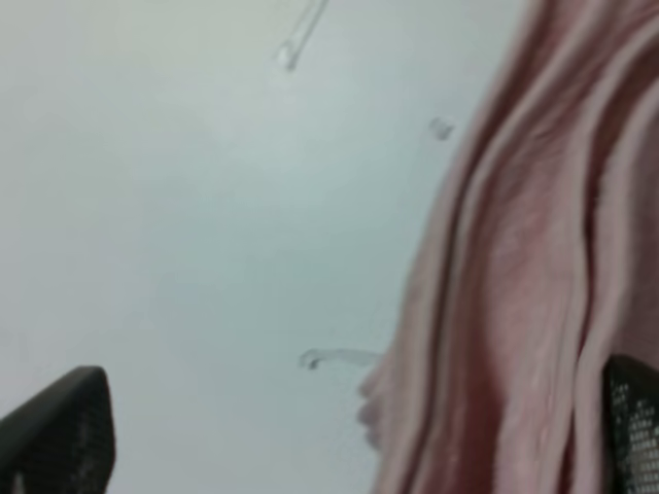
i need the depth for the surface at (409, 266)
about 20 cm

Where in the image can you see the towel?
(515, 257)

